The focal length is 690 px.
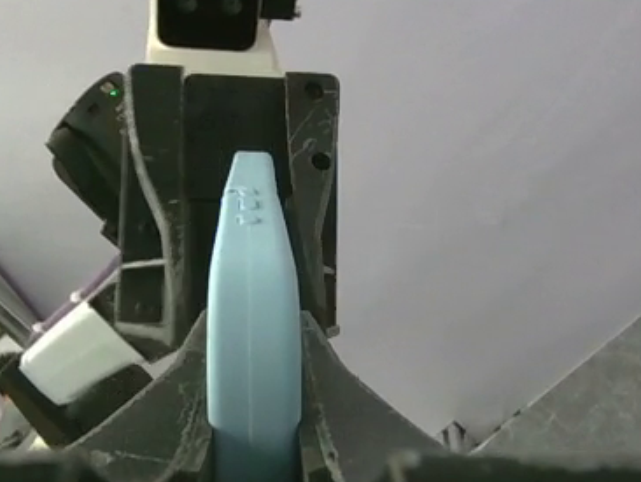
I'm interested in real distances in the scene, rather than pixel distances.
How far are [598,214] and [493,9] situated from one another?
0.252 meters

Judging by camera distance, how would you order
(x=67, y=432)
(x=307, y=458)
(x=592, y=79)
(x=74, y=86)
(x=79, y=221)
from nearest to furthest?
(x=307, y=458) → (x=67, y=432) → (x=592, y=79) → (x=74, y=86) → (x=79, y=221)

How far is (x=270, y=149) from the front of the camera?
259mm

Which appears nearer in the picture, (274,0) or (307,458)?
(307,458)

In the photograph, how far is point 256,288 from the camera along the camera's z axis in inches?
3.57

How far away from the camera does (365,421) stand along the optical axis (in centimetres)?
8.7

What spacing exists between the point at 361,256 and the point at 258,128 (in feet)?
1.842

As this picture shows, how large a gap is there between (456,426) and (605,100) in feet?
1.375

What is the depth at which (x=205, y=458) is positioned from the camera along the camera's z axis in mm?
75

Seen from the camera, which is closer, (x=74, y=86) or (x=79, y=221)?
(x=74, y=86)

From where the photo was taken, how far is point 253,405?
0.085 m

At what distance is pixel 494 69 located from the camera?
0.742 metres

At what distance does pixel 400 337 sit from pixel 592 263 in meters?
0.234

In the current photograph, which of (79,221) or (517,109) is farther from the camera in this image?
(79,221)

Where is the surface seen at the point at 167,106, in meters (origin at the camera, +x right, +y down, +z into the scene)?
(-0.056, -0.049, 0.247)

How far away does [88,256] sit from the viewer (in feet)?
2.799

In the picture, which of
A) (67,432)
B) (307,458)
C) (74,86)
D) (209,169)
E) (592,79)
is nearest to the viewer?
(307,458)

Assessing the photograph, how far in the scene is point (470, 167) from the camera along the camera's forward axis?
774 mm

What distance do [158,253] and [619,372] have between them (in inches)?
22.71

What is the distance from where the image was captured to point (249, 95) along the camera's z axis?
0.870 ft

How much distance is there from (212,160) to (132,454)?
19.4cm

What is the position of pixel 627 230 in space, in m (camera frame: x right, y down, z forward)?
(0.338, -0.012, 0.778)

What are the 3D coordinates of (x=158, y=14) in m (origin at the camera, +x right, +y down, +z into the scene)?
(-0.066, -0.091, 0.271)
